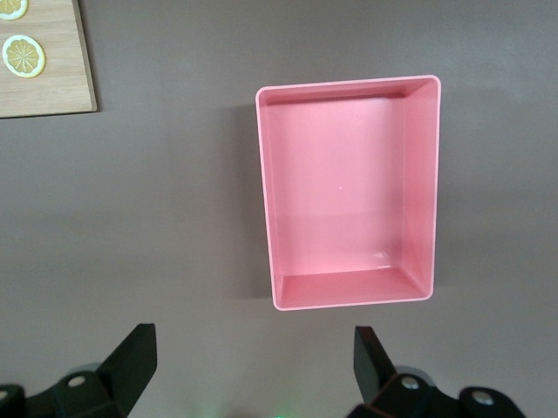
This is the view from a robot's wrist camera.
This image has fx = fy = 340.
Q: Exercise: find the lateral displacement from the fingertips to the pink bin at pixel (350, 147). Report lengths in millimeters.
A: Right: 126 mm.
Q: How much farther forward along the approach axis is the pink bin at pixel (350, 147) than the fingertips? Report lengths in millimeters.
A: 398 mm.
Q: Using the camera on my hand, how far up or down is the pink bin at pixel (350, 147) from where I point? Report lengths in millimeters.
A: Up: 116 mm.
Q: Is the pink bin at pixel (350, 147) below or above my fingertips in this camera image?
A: Above.
